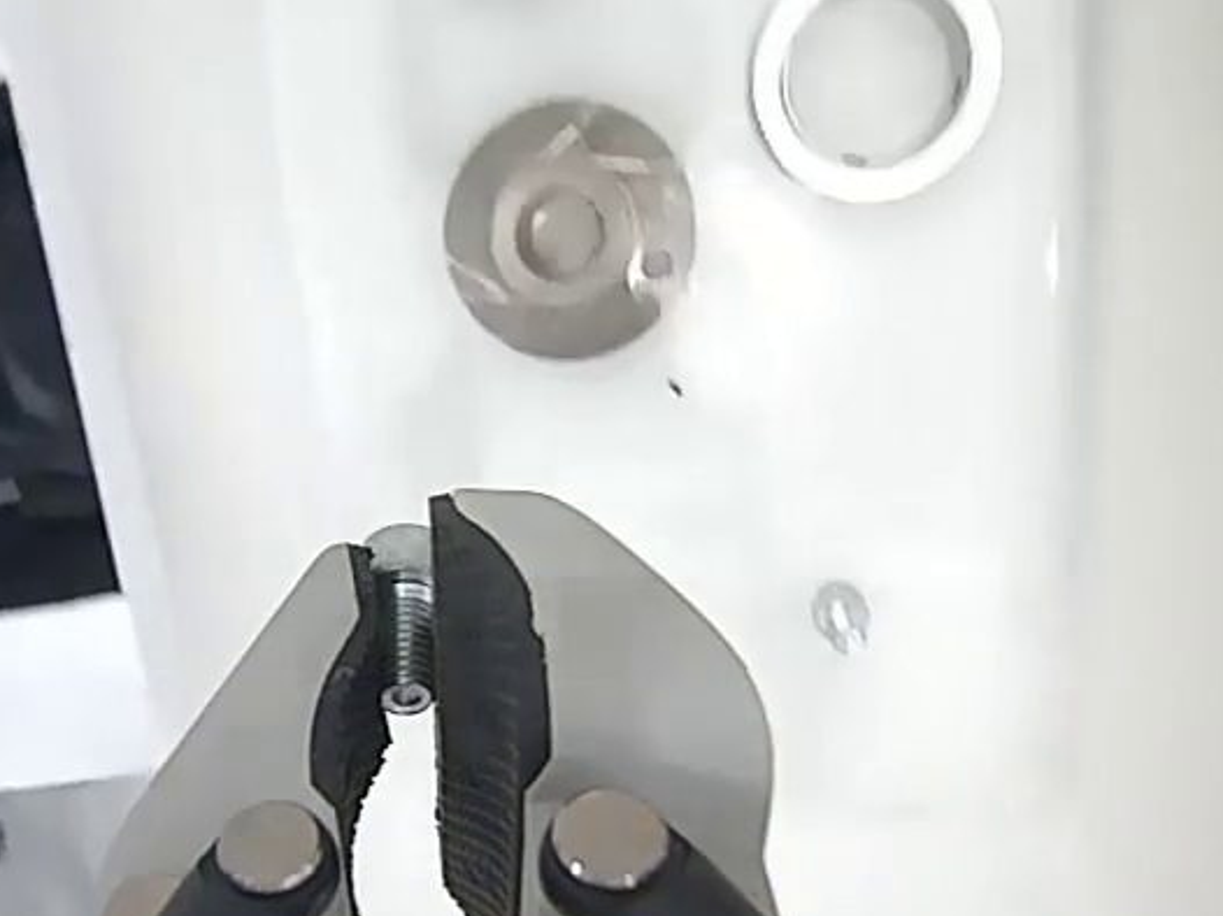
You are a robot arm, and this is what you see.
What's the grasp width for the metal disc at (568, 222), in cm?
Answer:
Approx. 6 cm
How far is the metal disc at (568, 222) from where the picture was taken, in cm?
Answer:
Approx. 24 cm
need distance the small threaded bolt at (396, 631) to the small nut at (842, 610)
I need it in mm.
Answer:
Approx. 172 mm
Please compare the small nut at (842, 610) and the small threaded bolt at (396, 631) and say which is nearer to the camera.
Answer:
The small threaded bolt
